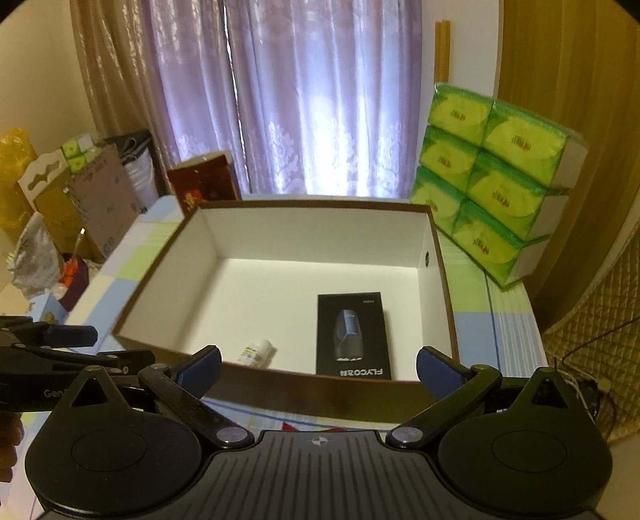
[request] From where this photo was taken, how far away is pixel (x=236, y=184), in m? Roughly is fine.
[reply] Approx. 0.47 m.
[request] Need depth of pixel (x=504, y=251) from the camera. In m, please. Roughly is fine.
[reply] Approx. 0.36 m.
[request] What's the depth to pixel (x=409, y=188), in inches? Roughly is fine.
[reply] Approx. 53 in.
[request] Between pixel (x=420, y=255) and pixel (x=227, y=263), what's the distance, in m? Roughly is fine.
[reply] Approx. 0.31 m.
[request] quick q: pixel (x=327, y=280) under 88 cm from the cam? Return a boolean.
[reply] True
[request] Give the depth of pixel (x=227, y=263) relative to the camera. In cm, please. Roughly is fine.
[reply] Approx. 47 cm.
